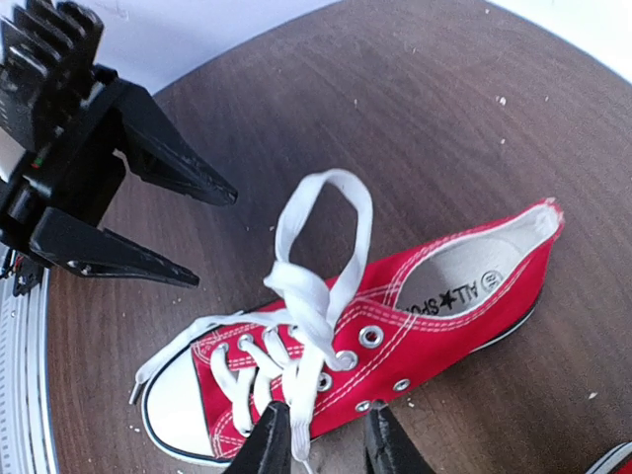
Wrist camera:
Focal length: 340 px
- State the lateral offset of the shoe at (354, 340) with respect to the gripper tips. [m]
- right 0.012 meters
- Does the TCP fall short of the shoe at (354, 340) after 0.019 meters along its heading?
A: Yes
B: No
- A
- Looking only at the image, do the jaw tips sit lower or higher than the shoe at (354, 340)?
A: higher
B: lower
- B
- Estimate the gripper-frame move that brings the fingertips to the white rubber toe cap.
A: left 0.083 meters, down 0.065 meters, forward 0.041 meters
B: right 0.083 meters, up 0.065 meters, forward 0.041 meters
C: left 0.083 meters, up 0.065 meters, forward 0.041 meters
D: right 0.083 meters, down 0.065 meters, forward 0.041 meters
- A
